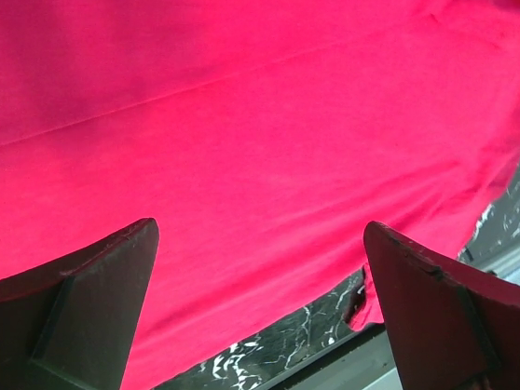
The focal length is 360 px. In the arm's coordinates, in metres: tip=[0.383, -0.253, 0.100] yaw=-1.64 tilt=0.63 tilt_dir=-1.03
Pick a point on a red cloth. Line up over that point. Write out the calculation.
Red cloth: at (266, 103)
Where the gripper would land: (188, 151)
Offset right in the picture: about 0.051 m
Offset up in the picture: about 0.022 m
Picture right, in the arm's axes = (cos(yaw), sin(yaw)) = (cos(-1.64), sin(-1.64)) = (-0.069, -0.998)
Picture up, in the arm's axes = (-sin(yaw), cos(yaw)) = (0.998, -0.069)
Move = offset right * picture right + offset up * picture up = 0.051 * (-0.069, -0.998) + 0.022 * (0.998, -0.069) = (0.018, -0.052) m
New position = tip + move = (0.383, -0.253) + (0.018, -0.052) = (0.401, -0.305) m
Distance to move = sqrt(0.018^2 + (-0.052)^2) = 0.055 m
Lined up to begin with (within 0.02 m)? 0.055 >= 0.02, so no
